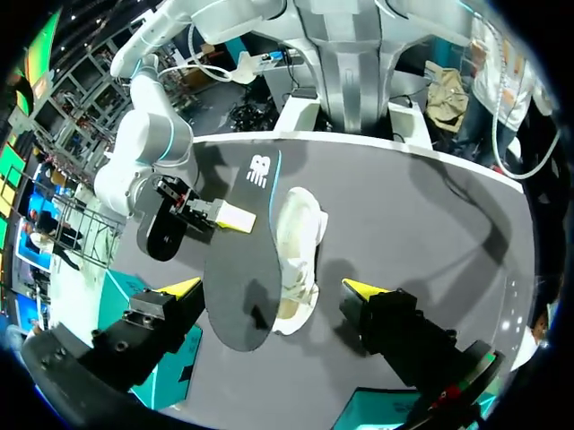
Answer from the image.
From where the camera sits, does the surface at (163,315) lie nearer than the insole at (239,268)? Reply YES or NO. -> YES
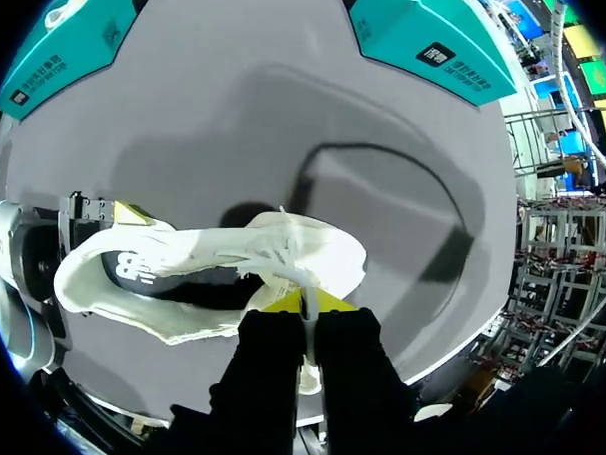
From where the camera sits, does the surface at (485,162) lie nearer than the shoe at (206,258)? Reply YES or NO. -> NO
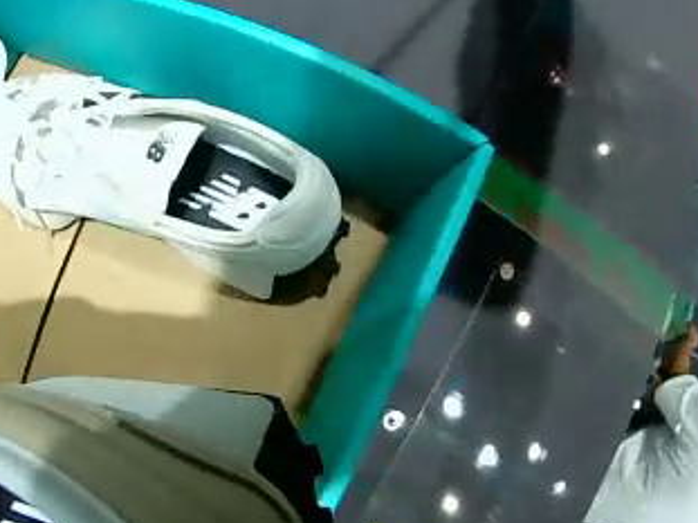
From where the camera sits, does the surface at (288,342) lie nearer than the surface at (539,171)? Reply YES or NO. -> YES
